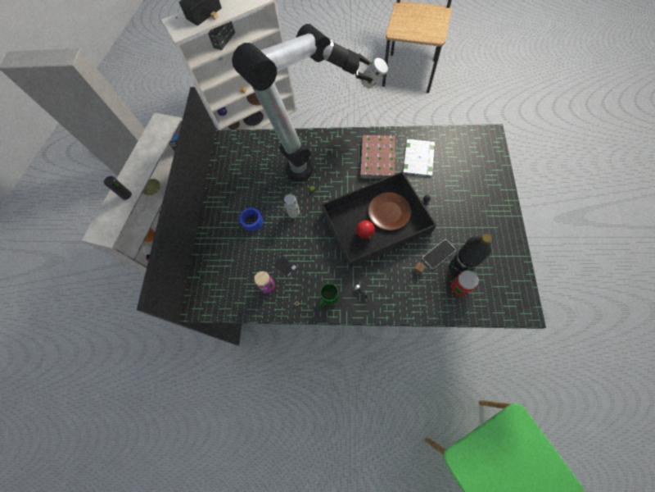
distance from camera to the spot at pixel [317, 400] ... 6.6 feet
the spot at pixel [354, 374] range from camera ... 6.8 feet
lens-to-card at pixel [285, 266] distance ... 4.8 feet
relative depth the spot at pixel [394, 133] wrt the can at pixel [375, 72] ... 0.9 feet
distance the card at pixel [285, 266] to the jar at pixel [464, 283] ... 2.4 feet
